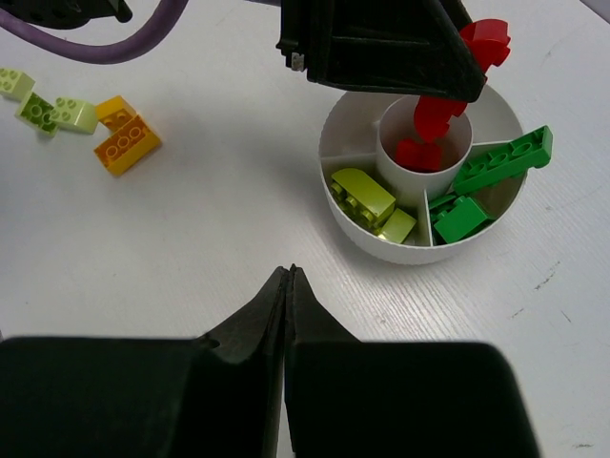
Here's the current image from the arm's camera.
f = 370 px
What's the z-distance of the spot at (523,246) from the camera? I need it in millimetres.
Close to 332 millimetres.
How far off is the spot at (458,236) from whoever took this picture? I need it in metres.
Close to 0.256 metres.
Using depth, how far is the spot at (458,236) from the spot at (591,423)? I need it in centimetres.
Just about 19.3 centimetres.
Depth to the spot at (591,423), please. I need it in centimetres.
I'd estimate 29.1 centimetres.
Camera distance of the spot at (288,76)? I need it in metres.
0.416 metres.
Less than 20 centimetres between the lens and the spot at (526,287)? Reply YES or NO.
NO
